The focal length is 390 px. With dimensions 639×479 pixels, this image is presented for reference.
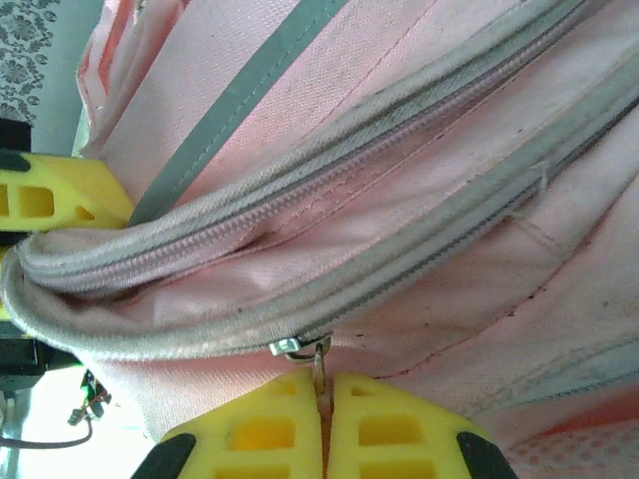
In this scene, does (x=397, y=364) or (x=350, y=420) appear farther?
(x=397, y=364)

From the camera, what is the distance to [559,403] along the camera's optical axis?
8.2 cm

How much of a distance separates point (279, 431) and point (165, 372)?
1.66 inches

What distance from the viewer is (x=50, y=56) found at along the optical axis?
55.8 centimetres

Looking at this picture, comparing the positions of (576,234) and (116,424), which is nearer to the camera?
(576,234)

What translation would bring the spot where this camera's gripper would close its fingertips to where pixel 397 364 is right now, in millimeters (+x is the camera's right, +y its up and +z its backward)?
(19, 6, -3)

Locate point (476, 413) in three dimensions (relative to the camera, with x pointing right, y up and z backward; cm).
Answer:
(3.4, -3.7, -8.4)

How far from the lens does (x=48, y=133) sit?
1.943 ft

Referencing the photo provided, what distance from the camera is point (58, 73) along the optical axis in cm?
57.1

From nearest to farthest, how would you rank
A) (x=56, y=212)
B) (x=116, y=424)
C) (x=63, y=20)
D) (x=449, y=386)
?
1. (x=449, y=386)
2. (x=56, y=212)
3. (x=116, y=424)
4. (x=63, y=20)

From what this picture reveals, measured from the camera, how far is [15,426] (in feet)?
2.121

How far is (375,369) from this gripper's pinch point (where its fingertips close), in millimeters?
15

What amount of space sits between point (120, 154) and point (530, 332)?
0.159m

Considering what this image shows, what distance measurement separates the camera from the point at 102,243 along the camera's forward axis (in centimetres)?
10.8

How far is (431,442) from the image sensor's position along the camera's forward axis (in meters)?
0.061

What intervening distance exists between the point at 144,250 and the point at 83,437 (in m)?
0.502

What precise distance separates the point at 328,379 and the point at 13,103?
0.677 metres

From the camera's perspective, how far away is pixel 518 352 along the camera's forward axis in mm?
85

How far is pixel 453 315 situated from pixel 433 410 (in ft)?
0.088

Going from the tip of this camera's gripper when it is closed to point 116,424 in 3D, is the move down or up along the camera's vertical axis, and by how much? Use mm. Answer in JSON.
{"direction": "down", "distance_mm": 163}

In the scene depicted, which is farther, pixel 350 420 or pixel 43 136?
pixel 43 136

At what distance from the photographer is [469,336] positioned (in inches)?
3.62

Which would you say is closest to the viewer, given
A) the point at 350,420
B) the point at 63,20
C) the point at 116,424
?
the point at 350,420

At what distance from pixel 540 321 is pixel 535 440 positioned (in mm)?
27

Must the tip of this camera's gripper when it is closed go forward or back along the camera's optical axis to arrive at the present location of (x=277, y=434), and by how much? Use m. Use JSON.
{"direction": "back", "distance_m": 0.022}

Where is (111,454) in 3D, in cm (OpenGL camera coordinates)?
(-23.0, -23.3, -42.9)

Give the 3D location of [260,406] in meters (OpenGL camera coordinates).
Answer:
(-0.011, -0.030, -0.073)
